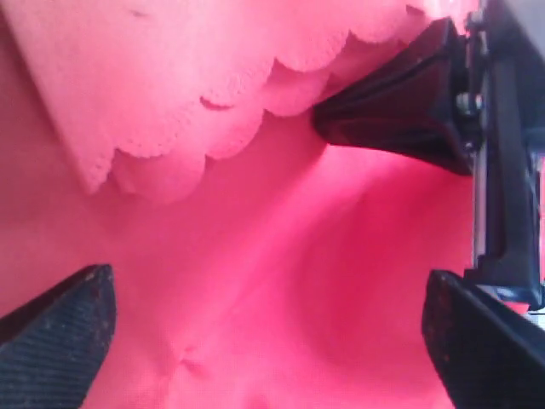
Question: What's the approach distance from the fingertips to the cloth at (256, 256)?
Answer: 84mm

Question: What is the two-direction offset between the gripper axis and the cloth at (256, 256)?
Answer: Left 9mm and down 36mm

